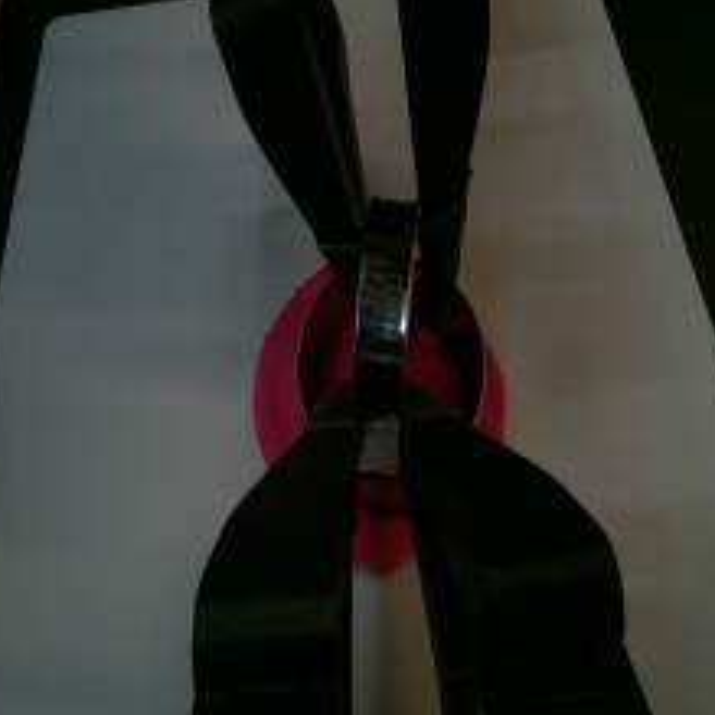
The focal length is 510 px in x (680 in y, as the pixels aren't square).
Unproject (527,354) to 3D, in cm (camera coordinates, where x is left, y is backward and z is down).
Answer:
(-5.3, -15.8, -0.1)

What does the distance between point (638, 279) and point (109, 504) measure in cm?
17.4

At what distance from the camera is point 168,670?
5.48 inches

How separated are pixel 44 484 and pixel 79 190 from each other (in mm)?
78

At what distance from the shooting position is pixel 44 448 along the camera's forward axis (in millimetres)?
157

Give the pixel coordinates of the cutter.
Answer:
(383,305)

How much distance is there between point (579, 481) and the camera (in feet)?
0.486

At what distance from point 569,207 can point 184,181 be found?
0.133m

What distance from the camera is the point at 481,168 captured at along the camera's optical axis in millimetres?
176

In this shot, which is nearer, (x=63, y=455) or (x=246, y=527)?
(x=246, y=527)

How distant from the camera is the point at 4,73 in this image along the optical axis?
0.197 m

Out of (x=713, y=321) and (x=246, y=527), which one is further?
(x=713, y=321)

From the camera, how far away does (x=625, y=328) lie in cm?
15.9

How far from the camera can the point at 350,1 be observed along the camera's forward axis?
0.197 m

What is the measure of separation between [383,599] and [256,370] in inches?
2.36

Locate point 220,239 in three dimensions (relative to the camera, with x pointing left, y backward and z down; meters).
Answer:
(0.046, -0.173, -0.030)

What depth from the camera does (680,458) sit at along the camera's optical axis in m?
0.148

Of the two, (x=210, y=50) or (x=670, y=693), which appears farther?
(x=210, y=50)
